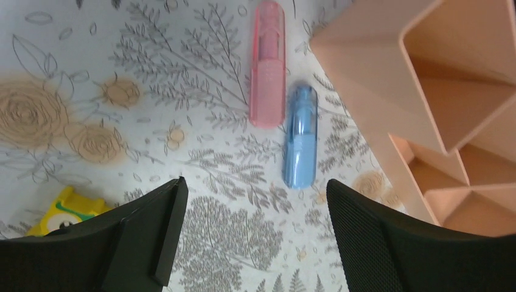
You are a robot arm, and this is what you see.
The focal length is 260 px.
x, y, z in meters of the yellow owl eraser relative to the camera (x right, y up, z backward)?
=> [-0.121, -0.039, -0.169]
